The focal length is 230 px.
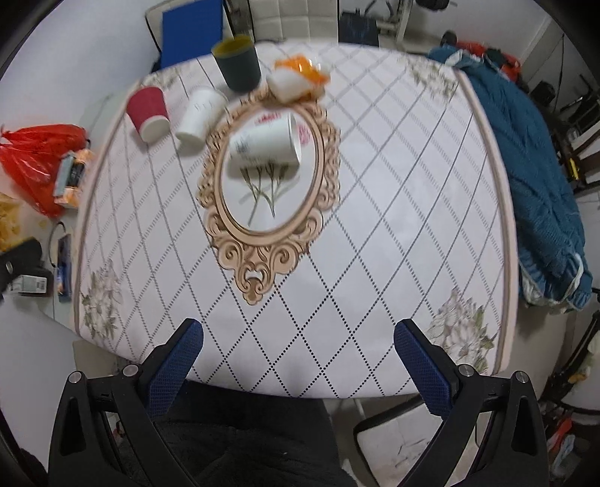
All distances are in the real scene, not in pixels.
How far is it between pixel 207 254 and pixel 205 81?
38.6cm

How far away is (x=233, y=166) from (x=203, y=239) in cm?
12.3

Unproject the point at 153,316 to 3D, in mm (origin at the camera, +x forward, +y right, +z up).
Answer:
(314, -233, -100)

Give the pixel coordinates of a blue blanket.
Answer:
(536, 180)

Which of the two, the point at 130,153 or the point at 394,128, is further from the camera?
the point at 130,153

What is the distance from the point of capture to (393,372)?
0.281 meters

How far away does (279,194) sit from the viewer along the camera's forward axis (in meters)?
0.324

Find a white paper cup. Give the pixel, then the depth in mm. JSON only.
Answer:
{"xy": [198, 112], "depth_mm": 296}

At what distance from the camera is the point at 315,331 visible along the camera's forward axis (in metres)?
0.297

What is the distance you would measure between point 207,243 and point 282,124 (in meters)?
0.196

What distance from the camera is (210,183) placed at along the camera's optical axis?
33.5 centimetres

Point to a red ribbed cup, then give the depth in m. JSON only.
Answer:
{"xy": [147, 112], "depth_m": 0.299}

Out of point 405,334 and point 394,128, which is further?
point 394,128

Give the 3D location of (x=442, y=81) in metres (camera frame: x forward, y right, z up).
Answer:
(0.343, 0.329, 0.397)

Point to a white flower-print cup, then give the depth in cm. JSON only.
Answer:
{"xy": [266, 144], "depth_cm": 27.4}

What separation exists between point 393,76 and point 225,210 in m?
0.430

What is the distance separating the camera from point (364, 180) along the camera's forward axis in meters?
0.320

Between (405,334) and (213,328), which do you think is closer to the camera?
(405,334)

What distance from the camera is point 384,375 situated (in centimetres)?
28.1

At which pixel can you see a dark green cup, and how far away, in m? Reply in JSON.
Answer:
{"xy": [236, 63], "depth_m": 0.278}

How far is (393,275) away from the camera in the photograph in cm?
30.0

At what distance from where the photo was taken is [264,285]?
1.015ft
